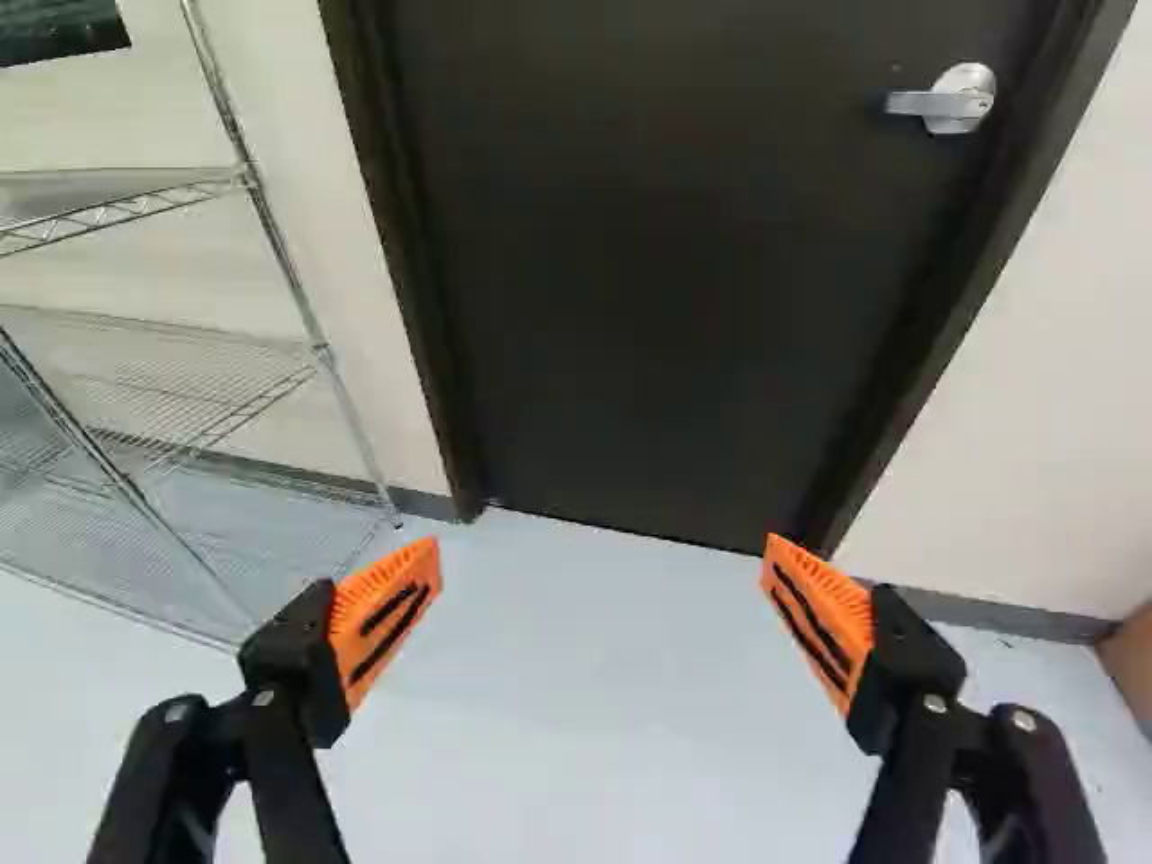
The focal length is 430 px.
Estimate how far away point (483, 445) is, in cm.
119.7
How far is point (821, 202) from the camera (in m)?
0.674
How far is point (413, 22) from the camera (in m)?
0.657
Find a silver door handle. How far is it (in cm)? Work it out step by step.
Position in the image: (962, 98)
Opposite edges: (935, 83), (956, 133)
Span in the image = √((956 − 935)² + (133 − 83)²) = 54 px
Actual span ≈ 7.3 cm
Depth = focal length × actual span / span in the image = 430 × 7.3 / 54 = 58.1 cm
